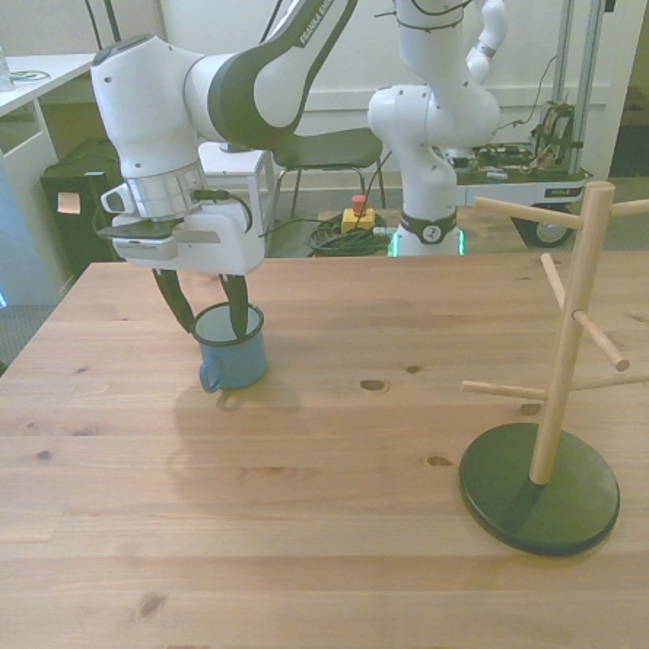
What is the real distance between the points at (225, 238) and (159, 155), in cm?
10.9
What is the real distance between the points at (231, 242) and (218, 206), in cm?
4.3
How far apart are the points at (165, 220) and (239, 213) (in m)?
0.091
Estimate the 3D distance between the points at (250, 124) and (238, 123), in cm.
1.2
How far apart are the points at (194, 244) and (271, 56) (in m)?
0.223
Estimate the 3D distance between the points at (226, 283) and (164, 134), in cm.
18.0
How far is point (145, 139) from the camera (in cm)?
59.0
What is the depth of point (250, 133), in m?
0.584
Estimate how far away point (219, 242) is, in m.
0.639
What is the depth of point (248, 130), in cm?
58.1
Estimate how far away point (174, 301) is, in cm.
73.9
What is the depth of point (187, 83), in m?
0.619
